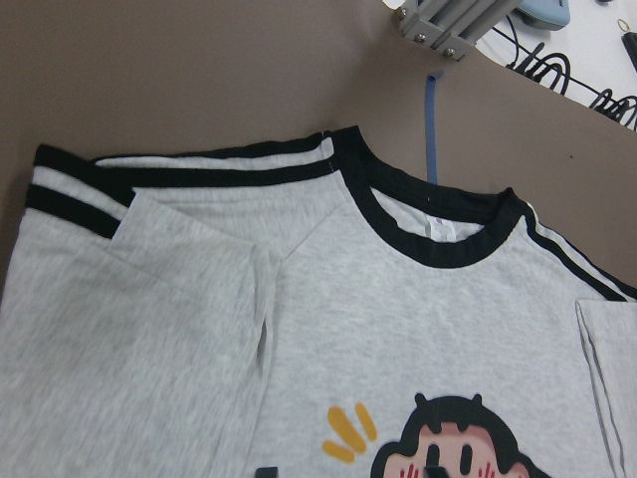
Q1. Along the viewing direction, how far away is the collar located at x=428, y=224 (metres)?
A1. 0.345m

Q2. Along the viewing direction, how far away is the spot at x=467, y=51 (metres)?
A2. 0.409m

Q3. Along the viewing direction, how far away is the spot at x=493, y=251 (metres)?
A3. 0.368m

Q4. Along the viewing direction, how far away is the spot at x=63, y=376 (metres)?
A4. 0.211m

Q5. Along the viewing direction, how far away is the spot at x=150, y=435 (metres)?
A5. 0.220m

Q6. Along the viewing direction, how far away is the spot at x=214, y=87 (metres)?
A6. 0.300m

